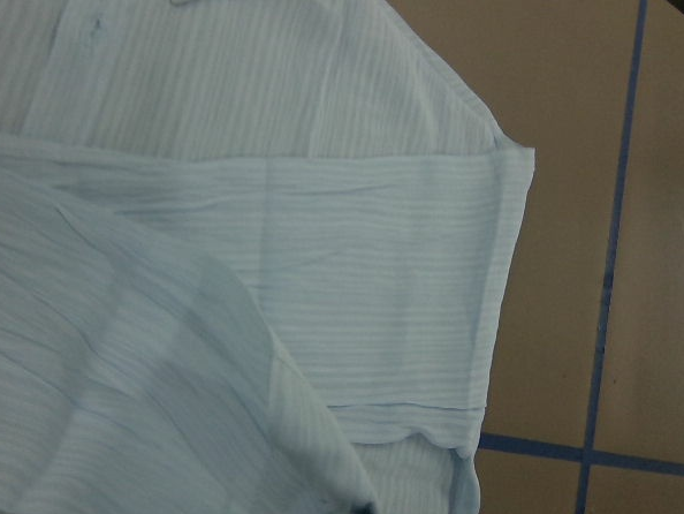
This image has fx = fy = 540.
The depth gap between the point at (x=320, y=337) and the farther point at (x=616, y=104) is one hundred forty-six millimetres.
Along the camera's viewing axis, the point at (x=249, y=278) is two hundred seventy-one millimetres out.
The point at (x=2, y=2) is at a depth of two hundred twenty-eight millimetres.
